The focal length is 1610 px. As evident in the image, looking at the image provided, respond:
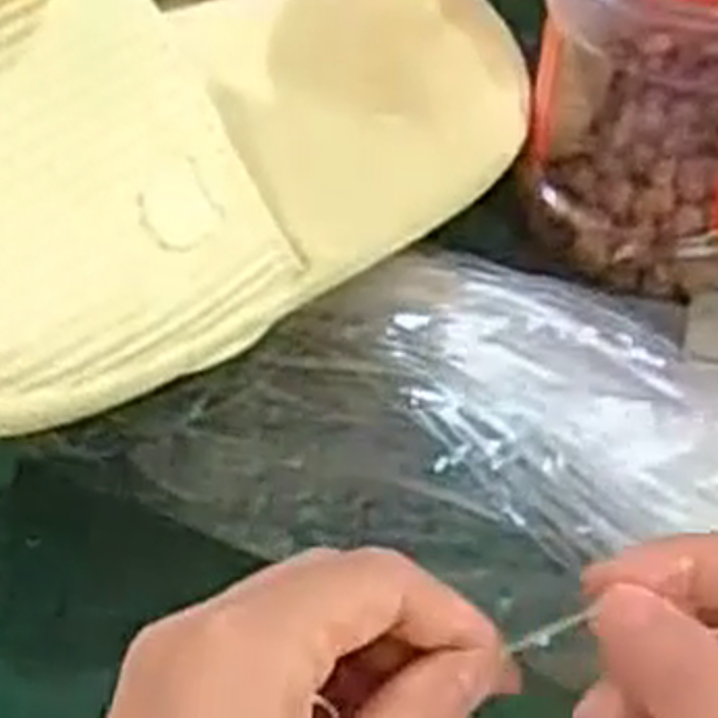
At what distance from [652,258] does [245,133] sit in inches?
5.50

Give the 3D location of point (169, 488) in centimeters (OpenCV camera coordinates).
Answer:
(-5.4, 3.7, 45.0)

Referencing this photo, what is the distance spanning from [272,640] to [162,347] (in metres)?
0.130

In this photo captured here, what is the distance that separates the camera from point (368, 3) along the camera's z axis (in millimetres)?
518

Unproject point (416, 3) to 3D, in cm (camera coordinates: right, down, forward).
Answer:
(1.8, -11.4, 52.9)

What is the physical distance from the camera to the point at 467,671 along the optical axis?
352 mm

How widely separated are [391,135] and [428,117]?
1.7cm

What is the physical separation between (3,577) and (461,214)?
190mm

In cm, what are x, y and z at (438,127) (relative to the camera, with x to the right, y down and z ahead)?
(2.5, -7.4, 52.9)

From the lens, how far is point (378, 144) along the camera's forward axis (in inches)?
20.27

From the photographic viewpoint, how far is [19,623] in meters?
0.444

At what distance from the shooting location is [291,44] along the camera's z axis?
1.634 ft

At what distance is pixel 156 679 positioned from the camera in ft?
1.052

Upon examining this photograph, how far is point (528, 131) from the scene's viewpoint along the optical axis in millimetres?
536

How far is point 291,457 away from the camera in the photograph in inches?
18.51

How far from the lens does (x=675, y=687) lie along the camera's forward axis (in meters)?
0.327

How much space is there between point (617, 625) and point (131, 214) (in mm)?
166

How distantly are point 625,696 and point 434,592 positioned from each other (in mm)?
48
